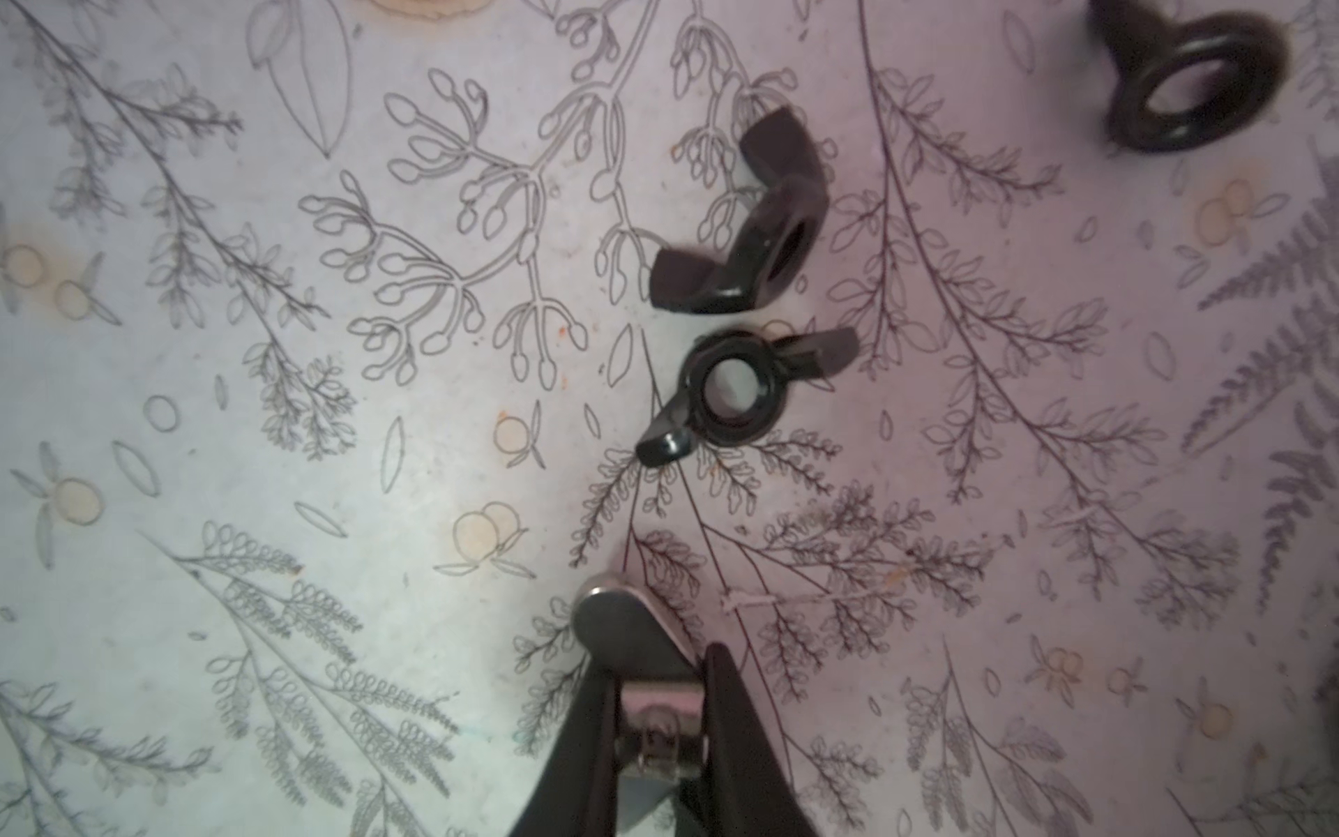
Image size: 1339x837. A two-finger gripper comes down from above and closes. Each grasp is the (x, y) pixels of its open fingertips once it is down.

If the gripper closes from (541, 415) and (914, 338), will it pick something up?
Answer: Yes

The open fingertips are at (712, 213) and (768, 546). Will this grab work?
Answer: No

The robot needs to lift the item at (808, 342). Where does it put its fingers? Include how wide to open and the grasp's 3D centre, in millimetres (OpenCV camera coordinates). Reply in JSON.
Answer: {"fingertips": [[594, 408], [867, 398]], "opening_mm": 53, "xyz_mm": [14, -1, 90]}

